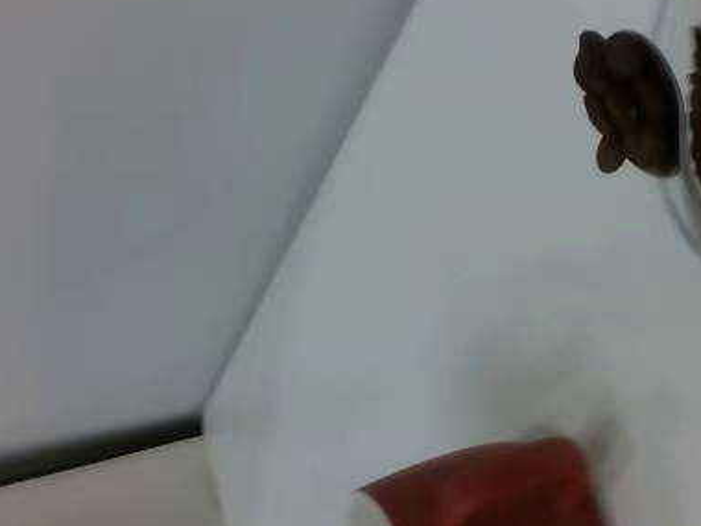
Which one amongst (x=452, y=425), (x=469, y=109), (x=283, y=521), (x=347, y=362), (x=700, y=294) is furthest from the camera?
(x=283, y=521)

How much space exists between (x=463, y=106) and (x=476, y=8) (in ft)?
0.143

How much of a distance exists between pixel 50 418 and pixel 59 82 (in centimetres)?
46.0

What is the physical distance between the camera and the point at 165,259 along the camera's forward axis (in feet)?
2.361

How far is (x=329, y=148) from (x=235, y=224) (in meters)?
0.091

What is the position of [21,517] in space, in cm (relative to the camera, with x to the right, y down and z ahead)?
(-27.2, 21.2, 94.5)

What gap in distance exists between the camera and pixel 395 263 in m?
0.586

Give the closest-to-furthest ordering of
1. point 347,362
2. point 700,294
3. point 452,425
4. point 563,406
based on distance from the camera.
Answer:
1. point 700,294
2. point 563,406
3. point 452,425
4. point 347,362

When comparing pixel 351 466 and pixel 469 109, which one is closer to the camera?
pixel 469 109

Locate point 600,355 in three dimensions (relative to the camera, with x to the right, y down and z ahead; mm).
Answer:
(94, 35, 420)

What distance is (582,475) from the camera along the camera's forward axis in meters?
0.406

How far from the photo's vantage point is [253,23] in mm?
525

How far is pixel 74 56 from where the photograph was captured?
1.682ft

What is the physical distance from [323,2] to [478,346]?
0.571 ft

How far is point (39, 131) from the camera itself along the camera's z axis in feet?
1.826

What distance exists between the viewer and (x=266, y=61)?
0.555 m

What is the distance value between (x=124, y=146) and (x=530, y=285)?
0.240m

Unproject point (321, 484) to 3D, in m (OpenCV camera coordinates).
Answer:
(-0.019, 0.148, 0.748)

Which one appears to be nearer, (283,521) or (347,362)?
(347,362)

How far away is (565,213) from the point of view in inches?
16.95

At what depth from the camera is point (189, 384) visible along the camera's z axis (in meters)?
0.944

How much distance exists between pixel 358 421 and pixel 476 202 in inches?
8.54

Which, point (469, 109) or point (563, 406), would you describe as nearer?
point (563, 406)
